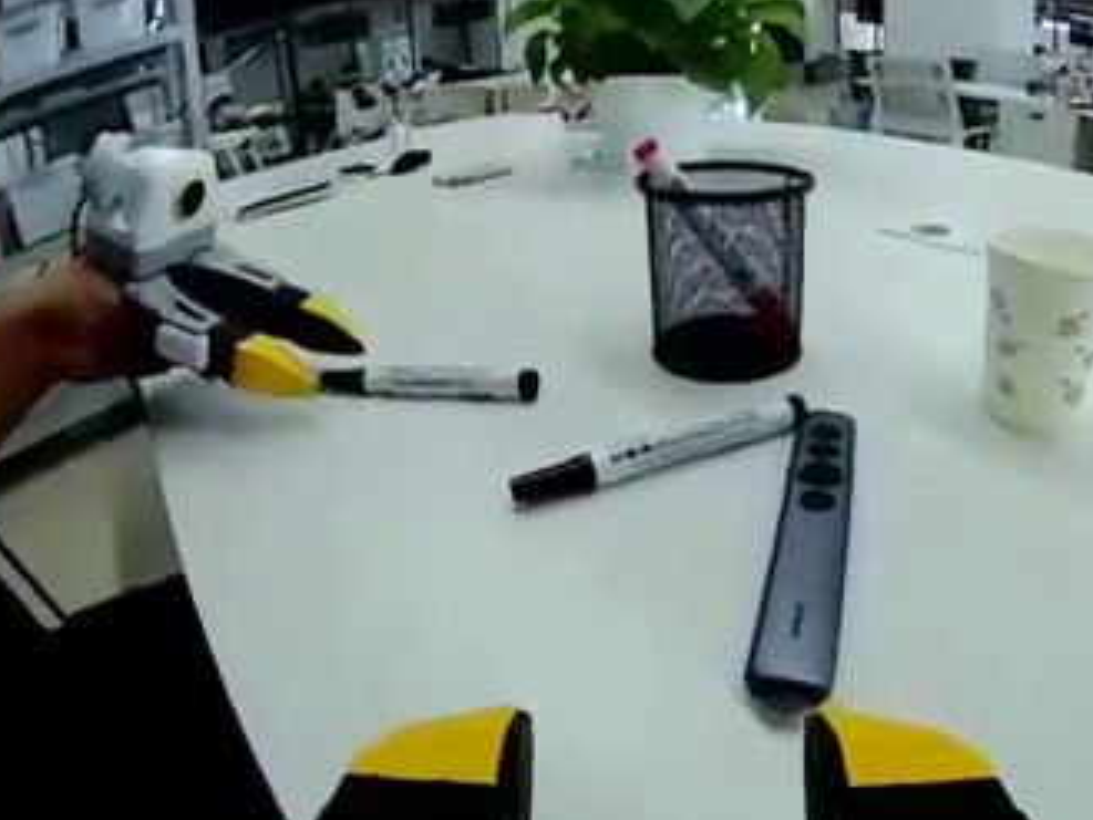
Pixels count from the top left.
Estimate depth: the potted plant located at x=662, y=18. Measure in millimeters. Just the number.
718
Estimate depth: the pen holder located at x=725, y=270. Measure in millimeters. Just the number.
328
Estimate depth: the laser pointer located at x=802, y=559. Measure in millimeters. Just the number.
214
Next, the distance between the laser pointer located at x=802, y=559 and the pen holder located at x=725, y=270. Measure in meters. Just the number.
0.160
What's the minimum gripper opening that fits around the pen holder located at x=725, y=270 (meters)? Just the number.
0.076
